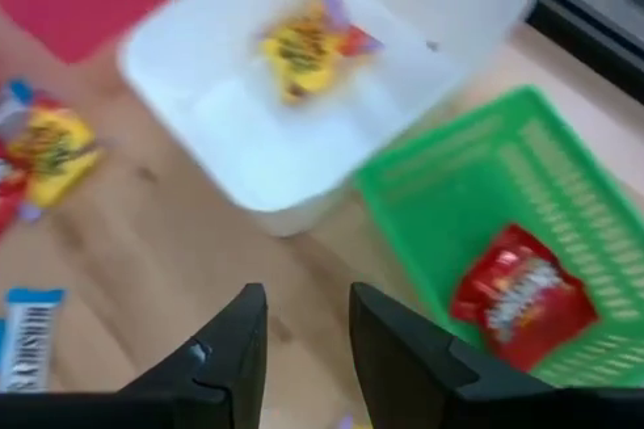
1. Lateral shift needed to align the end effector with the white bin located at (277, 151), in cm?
Roughly 1.0 cm left for the white bin.
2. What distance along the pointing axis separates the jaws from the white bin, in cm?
19.6 cm or so.
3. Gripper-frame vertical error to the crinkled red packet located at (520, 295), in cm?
It's 6.0 cm down.
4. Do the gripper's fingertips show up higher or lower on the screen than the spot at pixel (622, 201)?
In the image, the gripper's fingertips appear lower than the spot at pixel (622, 201).
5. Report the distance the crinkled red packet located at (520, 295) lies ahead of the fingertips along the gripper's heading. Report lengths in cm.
Something like 11.3 cm.
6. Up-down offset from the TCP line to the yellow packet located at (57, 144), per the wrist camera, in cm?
Move 1.0 cm up.
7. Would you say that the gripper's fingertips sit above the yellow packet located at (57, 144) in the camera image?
No.
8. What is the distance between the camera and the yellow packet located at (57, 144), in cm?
Its depth is about 29.6 cm.
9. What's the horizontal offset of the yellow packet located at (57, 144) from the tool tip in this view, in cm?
Looks like 16.5 cm left.
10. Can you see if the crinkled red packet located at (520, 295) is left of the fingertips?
no
